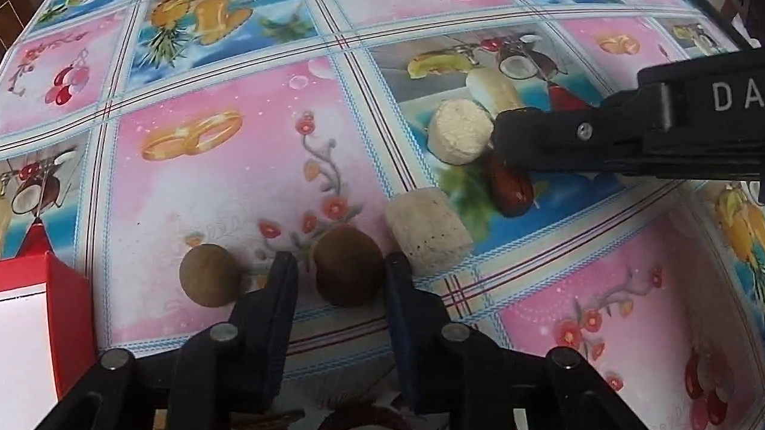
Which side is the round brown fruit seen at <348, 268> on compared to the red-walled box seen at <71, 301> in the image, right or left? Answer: Right
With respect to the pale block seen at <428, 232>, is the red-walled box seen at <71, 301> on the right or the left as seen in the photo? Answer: Left
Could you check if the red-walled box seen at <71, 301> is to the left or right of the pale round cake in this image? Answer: Left
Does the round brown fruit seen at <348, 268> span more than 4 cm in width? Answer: No
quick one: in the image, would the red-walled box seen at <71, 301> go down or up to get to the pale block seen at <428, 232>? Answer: Up
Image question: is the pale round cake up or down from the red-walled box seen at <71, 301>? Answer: Up
